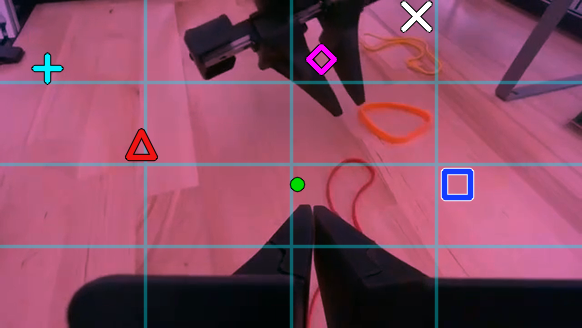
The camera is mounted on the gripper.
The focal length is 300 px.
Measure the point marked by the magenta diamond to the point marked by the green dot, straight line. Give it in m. 0.190 m
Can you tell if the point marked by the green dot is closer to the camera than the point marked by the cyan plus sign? yes
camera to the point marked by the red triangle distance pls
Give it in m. 0.255 m
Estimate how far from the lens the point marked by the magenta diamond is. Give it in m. 0.352 m
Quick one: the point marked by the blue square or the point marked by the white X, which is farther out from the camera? the point marked by the white X
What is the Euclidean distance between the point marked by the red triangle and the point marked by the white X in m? 0.421 m
